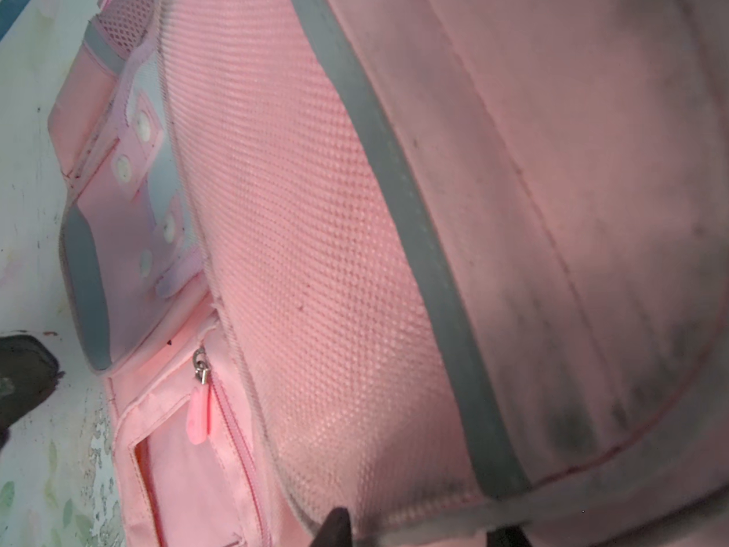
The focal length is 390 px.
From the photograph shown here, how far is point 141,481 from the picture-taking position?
0.241m

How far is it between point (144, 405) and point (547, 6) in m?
0.254

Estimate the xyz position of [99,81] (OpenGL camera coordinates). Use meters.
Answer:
(-0.164, 0.112, -0.280)

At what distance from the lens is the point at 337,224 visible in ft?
0.335

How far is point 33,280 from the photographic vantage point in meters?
0.460

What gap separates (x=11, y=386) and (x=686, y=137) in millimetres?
182

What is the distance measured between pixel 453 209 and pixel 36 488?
53.7cm

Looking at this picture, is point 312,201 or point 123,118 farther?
point 123,118

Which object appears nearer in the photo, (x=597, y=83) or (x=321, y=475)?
(x=597, y=83)

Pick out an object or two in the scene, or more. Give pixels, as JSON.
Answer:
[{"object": "mesh pocket", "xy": [328, 241]}]

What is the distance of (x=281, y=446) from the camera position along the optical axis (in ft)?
0.407

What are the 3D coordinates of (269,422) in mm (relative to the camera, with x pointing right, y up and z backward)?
(-30, -45, -128)

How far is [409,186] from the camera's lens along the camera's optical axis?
0.084 metres

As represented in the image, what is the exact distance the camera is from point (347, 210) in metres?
0.099

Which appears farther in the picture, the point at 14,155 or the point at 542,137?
the point at 14,155

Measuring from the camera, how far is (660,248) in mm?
63

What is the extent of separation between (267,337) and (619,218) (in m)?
0.100

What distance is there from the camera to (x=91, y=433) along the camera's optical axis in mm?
375
